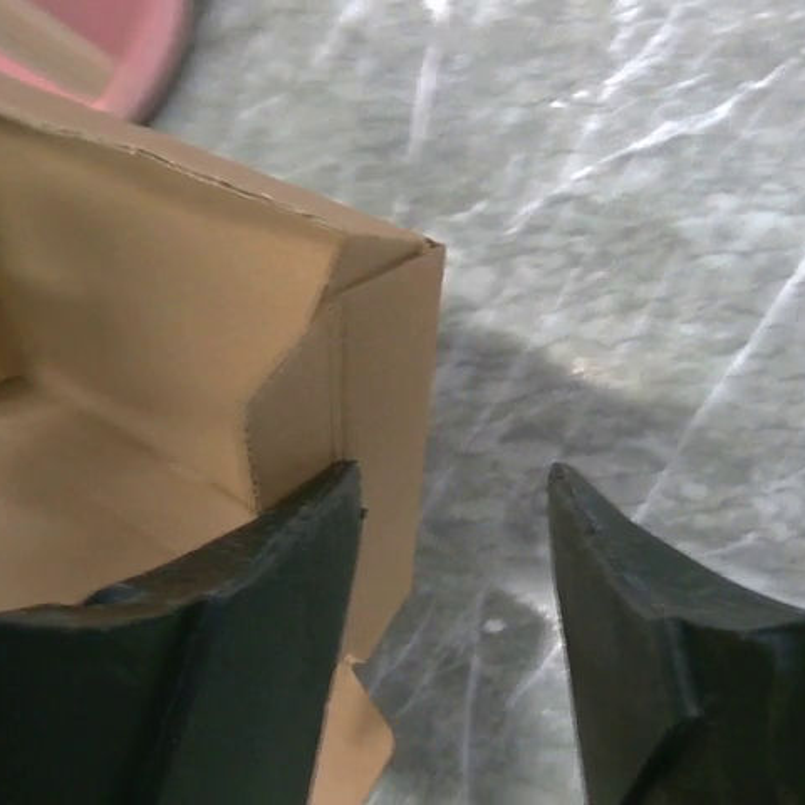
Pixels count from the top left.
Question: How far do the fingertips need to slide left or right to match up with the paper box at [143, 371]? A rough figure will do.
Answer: 12cm left

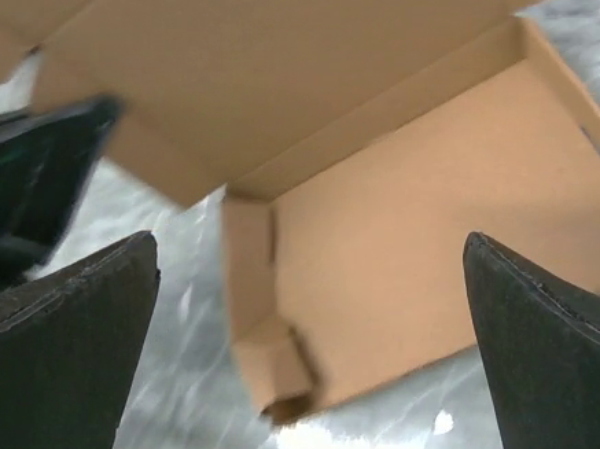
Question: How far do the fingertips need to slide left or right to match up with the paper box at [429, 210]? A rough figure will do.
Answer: 6cm right

